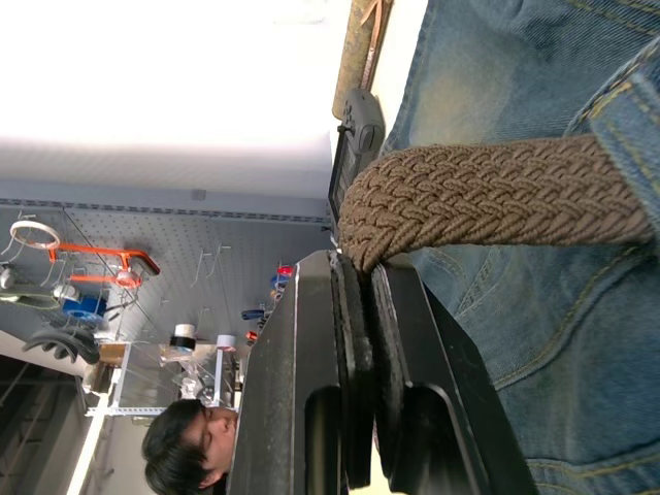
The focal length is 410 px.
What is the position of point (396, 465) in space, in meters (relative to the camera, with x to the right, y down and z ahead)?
(0.011, 0.036, 0.063)

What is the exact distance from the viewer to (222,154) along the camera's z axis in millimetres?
894

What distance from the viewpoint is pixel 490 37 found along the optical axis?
0.720 ft

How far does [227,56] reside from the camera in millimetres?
688

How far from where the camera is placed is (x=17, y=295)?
1141 millimetres

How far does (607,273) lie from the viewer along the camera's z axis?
0.367ft

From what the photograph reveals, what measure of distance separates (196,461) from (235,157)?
72.7cm

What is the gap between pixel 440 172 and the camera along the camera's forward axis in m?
0.083

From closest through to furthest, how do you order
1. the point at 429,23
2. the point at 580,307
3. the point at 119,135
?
the point at 580,307
the point at 429,23
the point at 119,135

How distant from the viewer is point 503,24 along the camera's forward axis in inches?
8.00

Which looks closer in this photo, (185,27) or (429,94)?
(429,94)

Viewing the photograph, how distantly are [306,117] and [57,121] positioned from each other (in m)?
0.502

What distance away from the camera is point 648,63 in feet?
0.306

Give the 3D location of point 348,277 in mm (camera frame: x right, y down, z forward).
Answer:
(4, 7, 76)

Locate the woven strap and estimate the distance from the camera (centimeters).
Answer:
(485,196), 8.2 centimeters

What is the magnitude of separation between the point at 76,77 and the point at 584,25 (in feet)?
2.673

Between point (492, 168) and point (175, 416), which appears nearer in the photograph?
point (492, 168)

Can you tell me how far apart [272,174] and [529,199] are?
91.4 cm
